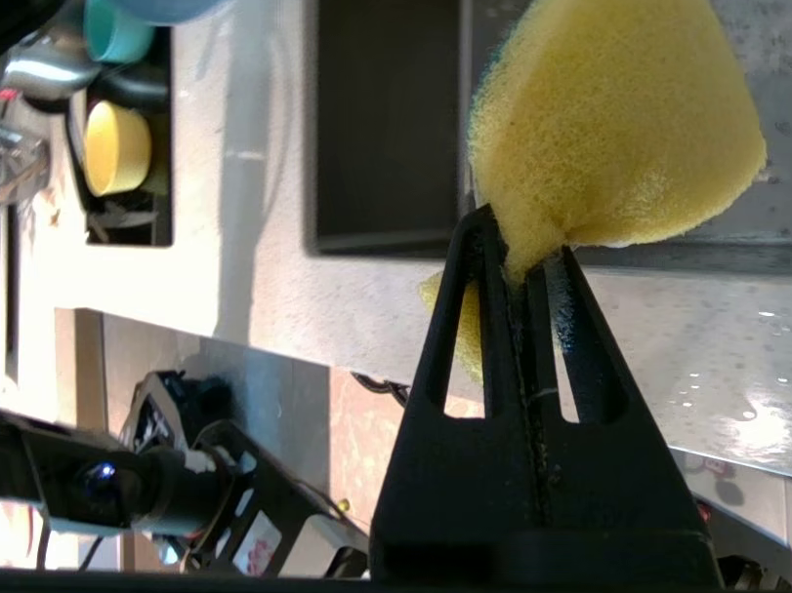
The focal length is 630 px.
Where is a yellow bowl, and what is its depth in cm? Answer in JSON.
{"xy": [118, 136], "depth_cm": 82.5}
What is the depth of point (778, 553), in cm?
87.9
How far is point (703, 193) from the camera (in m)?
0.122
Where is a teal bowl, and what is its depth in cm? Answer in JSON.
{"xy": [118, 33], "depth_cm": 78.6}
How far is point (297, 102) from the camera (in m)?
0.635
